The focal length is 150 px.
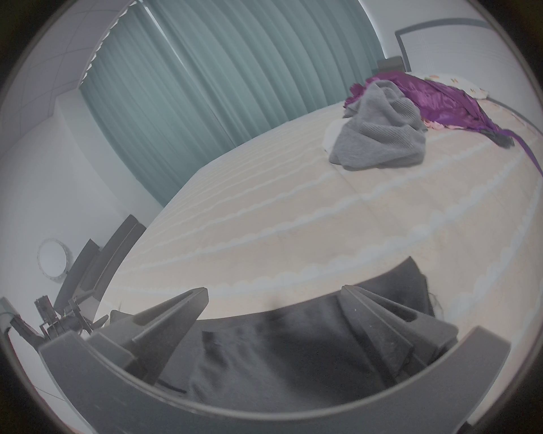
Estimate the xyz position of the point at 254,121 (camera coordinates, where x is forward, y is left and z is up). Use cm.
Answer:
(121.1, 15.3, 89.5)

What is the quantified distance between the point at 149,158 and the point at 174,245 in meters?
2.04

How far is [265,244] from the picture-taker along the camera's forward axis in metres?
0.19

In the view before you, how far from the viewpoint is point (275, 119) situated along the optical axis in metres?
1.19

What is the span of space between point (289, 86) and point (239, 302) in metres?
1.47

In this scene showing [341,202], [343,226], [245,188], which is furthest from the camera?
[245,188]

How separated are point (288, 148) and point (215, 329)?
1.569ft

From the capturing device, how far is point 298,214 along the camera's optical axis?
206 millimetres

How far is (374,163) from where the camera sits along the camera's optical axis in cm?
18.3

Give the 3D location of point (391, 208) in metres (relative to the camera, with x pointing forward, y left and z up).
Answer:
(0.137, -0.136, 0.010)

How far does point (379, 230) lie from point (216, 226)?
27.5 centimetres

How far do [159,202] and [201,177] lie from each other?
2001 millimetres

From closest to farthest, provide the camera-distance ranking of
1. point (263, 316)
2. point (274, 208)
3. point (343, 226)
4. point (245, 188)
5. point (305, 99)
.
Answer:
point (263, 316) < point (343, 226) < point (274, 208) < point (245, 188) < point (305, 99)

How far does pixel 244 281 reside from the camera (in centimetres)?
16.6

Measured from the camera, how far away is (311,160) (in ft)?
0.99

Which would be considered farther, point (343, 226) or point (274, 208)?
point (274, 208)

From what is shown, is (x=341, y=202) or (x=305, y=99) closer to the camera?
(x=341, y=202)

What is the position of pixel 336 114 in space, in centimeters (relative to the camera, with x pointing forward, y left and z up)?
(52.7, -28.5, 44.7)

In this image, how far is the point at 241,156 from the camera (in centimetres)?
66.1

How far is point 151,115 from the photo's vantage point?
113.8 cm

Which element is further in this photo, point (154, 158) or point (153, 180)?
point (153, 180)

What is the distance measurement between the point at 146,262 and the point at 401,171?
2.064ft

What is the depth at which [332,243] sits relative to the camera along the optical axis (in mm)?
148
